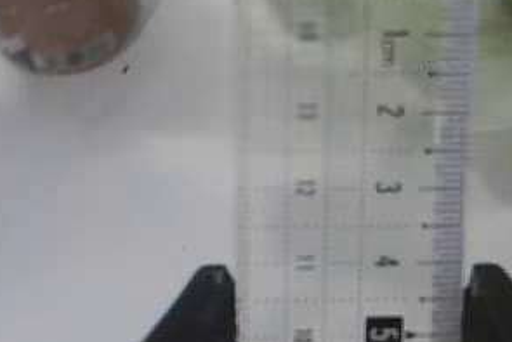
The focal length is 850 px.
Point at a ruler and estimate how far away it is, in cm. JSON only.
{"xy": [354, 9], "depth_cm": 11.1}
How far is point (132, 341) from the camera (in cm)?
29.9
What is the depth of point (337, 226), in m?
0.117
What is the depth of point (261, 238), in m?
0.118
